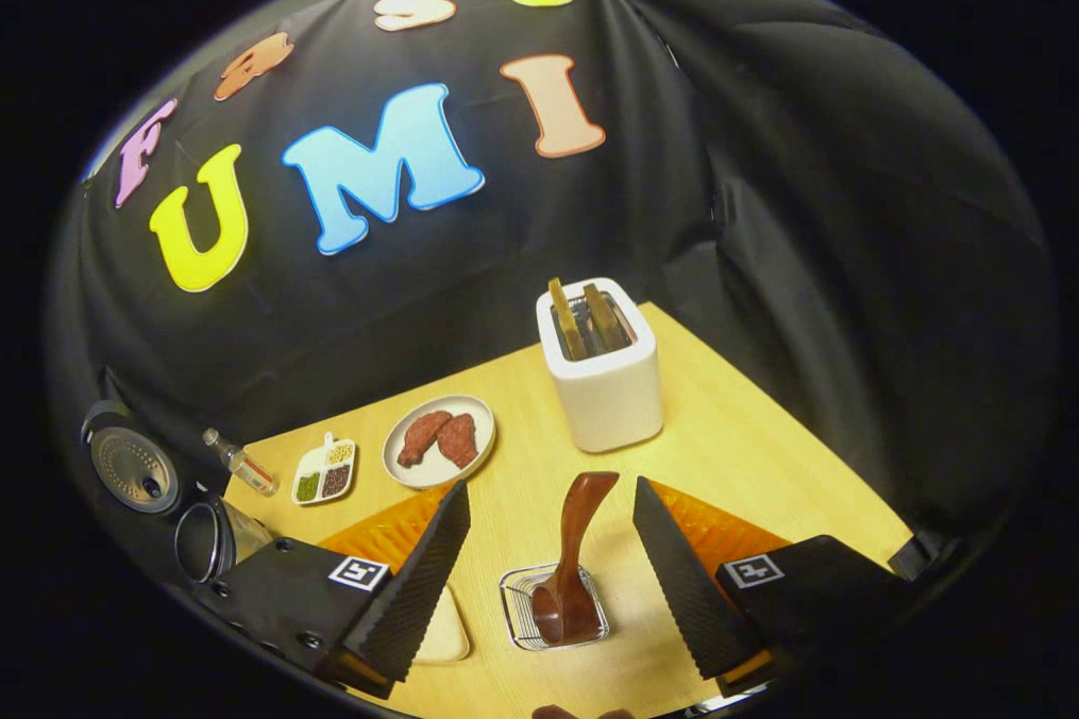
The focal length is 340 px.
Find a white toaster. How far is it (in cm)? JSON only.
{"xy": [607, 379], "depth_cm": 34.0}
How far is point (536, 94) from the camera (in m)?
0.52
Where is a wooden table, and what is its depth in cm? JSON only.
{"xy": [720, 441], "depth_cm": 37.2}
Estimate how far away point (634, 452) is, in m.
0.40
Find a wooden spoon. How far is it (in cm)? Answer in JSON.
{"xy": [572, 534], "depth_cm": 19.7}
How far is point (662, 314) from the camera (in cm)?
65.3
